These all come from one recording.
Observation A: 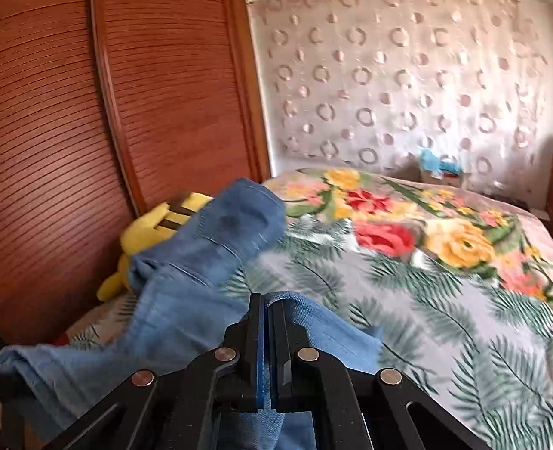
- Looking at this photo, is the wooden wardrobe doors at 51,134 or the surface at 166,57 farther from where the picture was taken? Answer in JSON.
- {"value": "surface at 166,57"}
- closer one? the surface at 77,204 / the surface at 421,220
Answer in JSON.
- {"value": "surface at 77,204"}
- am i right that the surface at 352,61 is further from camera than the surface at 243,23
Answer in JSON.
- {"value": true}
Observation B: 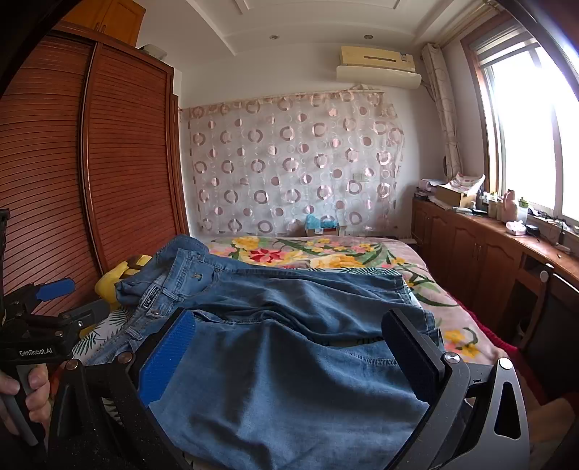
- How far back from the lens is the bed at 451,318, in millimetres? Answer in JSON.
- {"value_mm": 530}
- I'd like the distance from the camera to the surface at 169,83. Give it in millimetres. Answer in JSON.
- {"value_mm": 1083}
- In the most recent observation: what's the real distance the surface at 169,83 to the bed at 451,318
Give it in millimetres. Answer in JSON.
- {"value_mm": 1979}
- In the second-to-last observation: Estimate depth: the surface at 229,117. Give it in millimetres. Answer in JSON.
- {"value_mm": 1127}
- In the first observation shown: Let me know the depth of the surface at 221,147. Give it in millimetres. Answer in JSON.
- {"value_mm": 1121}
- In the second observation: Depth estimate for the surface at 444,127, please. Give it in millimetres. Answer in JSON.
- {"value_mm": 1452}
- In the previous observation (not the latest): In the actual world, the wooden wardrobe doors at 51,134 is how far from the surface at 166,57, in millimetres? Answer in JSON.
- {"value_mm": 487}
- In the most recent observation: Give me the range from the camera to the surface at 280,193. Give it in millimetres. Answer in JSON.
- {"value_mm": 2101}
